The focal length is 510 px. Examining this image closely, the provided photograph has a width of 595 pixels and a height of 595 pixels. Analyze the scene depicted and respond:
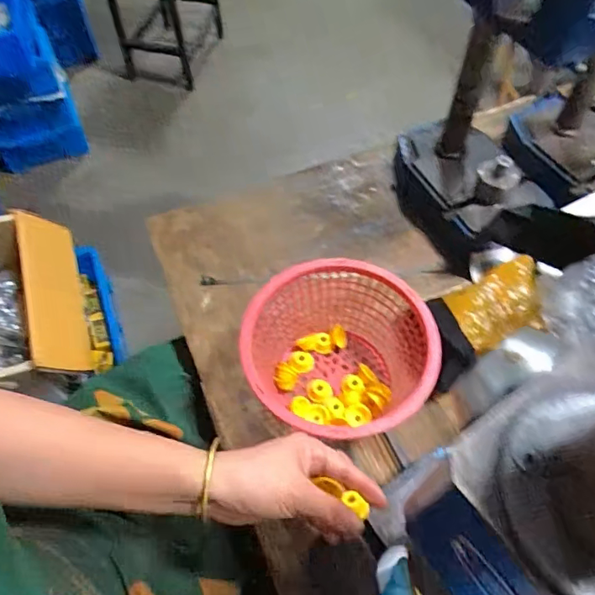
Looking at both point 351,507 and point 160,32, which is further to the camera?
point 160,32

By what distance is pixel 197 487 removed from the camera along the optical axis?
0.365 meters

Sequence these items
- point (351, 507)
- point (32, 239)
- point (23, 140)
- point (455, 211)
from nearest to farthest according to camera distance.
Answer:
point (351, 507), point (455, 211), point (32, 239), point (23, 140)

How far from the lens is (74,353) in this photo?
1005 mm

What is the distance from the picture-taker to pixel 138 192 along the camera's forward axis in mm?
1393

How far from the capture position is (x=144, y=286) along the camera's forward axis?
1.288 metres

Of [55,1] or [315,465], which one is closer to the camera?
[315,465]

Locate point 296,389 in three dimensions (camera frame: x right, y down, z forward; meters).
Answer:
(-0.001, 0.094, 0.522)

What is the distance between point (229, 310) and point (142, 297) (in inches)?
31.87

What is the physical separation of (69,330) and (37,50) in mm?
708

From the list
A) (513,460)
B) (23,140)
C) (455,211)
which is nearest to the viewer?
(513,460)

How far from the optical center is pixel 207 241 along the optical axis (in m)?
0.629

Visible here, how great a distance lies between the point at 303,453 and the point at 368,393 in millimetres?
139

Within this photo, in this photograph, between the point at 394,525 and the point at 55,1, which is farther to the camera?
the point at 55,1

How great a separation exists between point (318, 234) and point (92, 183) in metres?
1.003

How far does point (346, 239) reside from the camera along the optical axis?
25.55 inches

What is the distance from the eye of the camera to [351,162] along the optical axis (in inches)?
27.87

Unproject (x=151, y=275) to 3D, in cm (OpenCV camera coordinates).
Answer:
(-36.4, -5.6, 127.2)

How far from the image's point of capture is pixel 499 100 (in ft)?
2.381

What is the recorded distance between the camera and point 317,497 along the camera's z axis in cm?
36.8

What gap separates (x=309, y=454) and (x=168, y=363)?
0.781ft

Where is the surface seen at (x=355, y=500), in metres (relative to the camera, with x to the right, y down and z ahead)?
(0.045, 0.155, 0.388)

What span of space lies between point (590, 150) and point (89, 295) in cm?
96.8
